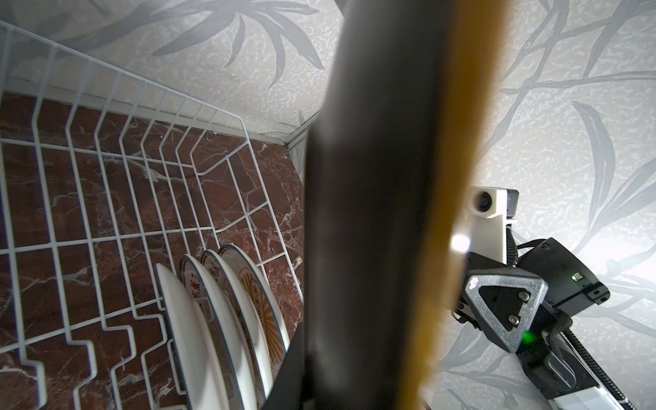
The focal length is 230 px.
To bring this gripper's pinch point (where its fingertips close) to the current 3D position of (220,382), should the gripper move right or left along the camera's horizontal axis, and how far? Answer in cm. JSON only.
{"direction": "left", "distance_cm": 7.3}

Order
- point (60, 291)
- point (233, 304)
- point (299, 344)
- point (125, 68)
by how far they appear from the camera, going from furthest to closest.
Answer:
point (125, 68) → point (60, 291) → point (233, 304) → point (299, 344)

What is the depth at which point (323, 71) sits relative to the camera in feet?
1.947

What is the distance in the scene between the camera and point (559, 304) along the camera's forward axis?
26.5 centimetres

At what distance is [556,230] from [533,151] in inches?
7.45

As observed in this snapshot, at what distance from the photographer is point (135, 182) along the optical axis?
0.339 m

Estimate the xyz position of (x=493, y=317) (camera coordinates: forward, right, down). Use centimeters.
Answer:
(19.0, 13.8, 8.8)

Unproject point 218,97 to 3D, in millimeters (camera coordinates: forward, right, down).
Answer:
(501, -235, -217)

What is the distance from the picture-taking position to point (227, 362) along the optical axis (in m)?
0.170

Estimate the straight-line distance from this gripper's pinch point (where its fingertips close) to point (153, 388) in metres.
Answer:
0.299

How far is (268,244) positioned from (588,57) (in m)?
0.811

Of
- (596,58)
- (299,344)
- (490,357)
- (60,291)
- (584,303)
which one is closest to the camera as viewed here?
(299,344)

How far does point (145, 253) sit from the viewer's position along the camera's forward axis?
1.023ft

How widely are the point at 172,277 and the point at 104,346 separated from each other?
147 millimetres

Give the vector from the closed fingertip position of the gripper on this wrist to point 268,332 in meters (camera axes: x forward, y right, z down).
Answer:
(0.120, -0.054, 0.061)

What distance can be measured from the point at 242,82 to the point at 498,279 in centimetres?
53.8

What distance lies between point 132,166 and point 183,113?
7.01 inches

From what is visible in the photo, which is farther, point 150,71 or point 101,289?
point 150,71

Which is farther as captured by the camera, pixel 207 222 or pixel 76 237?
pixel 207 222

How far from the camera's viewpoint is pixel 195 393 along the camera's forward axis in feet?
0.475

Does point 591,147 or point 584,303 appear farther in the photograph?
point 591,147

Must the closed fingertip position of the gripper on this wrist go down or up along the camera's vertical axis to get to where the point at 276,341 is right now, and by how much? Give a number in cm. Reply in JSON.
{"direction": "down", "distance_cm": 6.6}

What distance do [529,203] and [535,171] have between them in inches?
2.98

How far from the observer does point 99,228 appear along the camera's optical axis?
28.3 cm

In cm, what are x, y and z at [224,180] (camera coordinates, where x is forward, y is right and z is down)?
(48.6, -21.6, -4.6)

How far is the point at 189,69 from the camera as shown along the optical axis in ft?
1.340

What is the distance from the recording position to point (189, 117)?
490 millimetres
